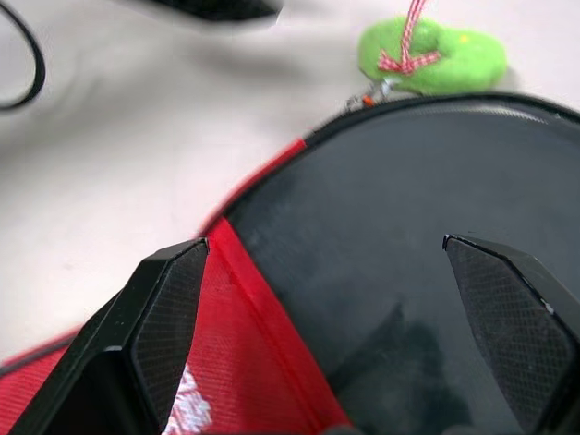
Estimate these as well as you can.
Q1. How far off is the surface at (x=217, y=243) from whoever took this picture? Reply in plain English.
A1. It's 6 inches away.

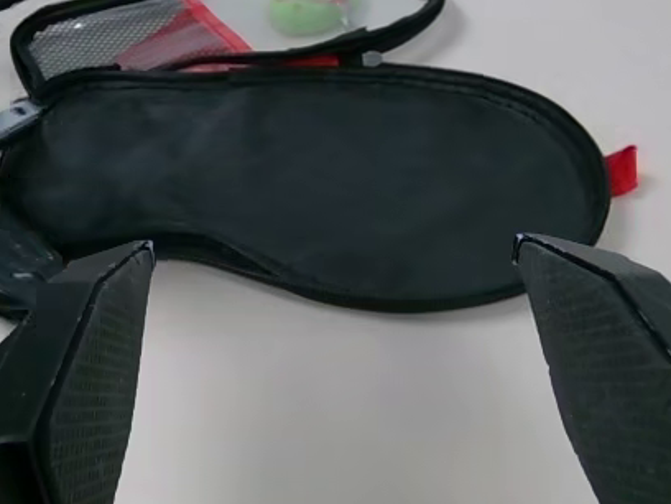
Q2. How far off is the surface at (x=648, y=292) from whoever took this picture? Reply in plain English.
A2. It's 3 inches away.

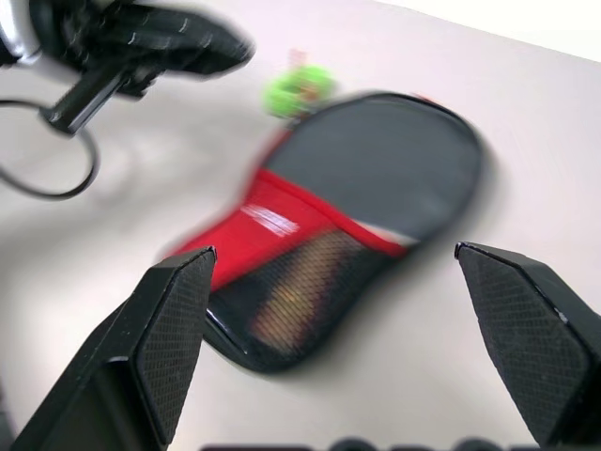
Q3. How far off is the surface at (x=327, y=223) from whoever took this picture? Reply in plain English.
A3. It's 10 inches away.

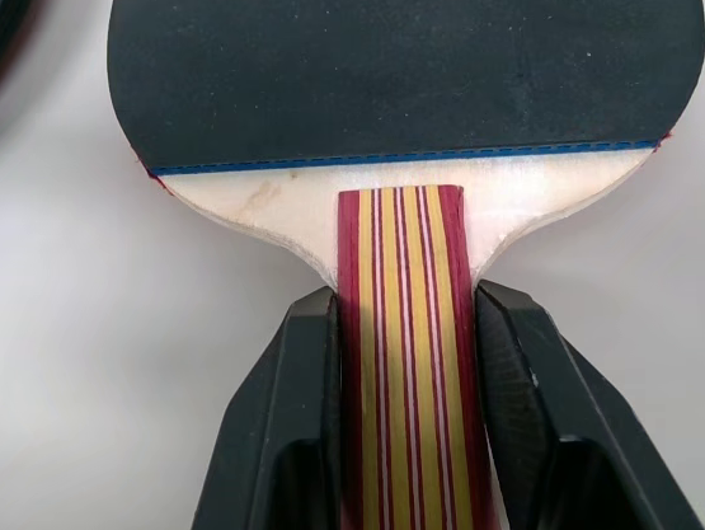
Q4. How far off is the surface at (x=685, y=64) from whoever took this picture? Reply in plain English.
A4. It's 4 inches away.

